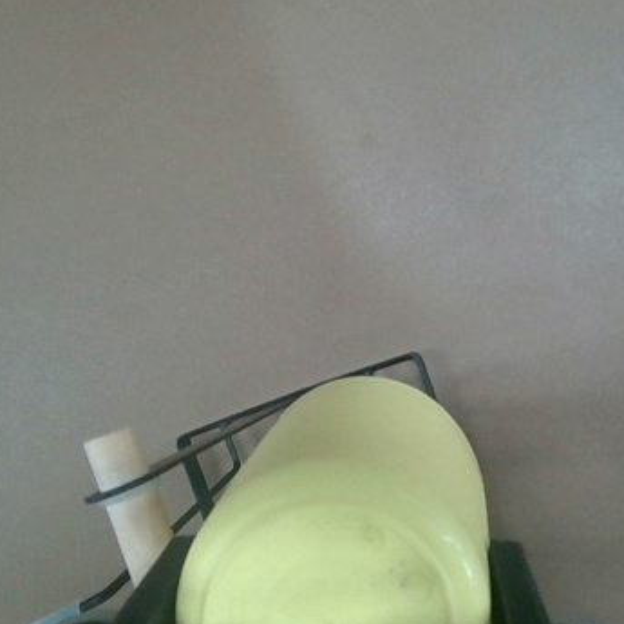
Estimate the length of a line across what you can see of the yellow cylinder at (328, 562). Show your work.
Real size ≈ 5.3 cm
Endpoints: (187, 562), (485, 562)
Size in the image = 485 − 187 = 298 px
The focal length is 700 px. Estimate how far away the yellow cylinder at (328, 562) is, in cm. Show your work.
Distance from the camera = focal length × real size ÷ size in the image = 700 × 5.3 ÷ 298 = 12.4 cm
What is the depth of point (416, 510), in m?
0.122
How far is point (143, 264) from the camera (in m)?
0.365
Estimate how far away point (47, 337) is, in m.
0.374
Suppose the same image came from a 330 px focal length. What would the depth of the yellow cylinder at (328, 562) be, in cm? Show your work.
Distance from the camera = focal length × real size ÷ size in the image = 330 × 5.3 ÷ 298 = 5.9 cm
